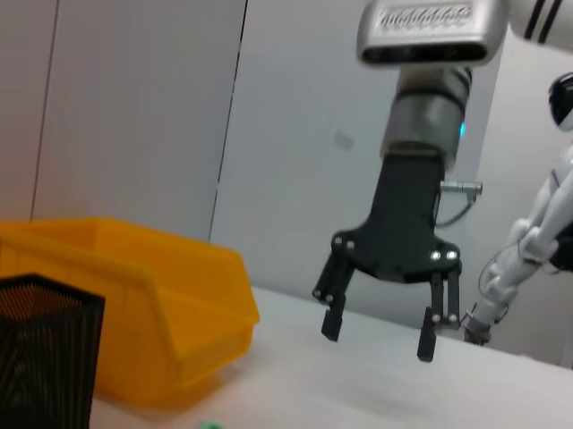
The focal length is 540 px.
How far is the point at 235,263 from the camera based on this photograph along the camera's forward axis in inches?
21.48

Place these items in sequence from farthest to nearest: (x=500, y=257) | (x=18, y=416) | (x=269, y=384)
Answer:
(x=500, y=257)
(x=269, y=384)
(x=18, y=416)

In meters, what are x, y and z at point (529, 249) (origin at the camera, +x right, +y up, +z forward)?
(0.832, -0.110, 1.840)

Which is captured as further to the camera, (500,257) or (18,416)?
(500,257)

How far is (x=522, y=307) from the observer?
8.274 ft

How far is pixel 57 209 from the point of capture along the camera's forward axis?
1.927 feet

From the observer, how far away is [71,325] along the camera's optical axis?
0.350m

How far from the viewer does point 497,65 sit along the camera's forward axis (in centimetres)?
81.2

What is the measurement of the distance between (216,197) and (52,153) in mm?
406

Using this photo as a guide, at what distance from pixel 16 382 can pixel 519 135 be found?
2463mm

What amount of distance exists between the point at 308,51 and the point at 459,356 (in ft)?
1.696

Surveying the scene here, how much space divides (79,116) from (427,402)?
473mm

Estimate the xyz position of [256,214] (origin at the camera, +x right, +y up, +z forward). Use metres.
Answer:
(-0.041, 0.003, 0.928)

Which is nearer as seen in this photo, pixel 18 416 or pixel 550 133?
pixel 18 416

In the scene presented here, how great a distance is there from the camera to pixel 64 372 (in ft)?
1.166

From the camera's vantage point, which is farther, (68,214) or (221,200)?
(221,200)

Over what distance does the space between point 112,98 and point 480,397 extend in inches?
20.93

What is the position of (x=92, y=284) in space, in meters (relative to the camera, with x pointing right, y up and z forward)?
(-0.157, -0.057, 0.459)

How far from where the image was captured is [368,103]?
86.0cm

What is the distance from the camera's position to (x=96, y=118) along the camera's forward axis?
0.617 m

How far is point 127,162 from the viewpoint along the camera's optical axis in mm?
689

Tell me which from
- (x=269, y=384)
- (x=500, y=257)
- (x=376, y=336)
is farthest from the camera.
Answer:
(x=500, y=257)

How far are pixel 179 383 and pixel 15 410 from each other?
0.425 feet
